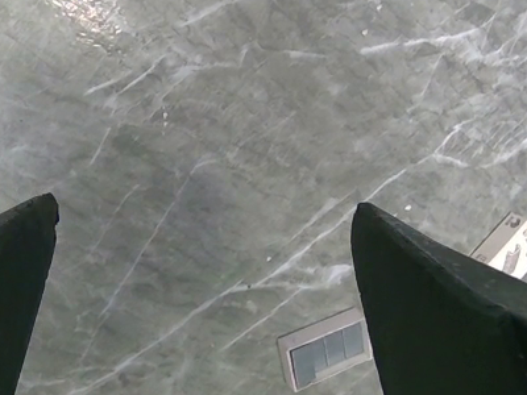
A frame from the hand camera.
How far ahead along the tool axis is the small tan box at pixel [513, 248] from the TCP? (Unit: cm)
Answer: 8.3 centimetres.
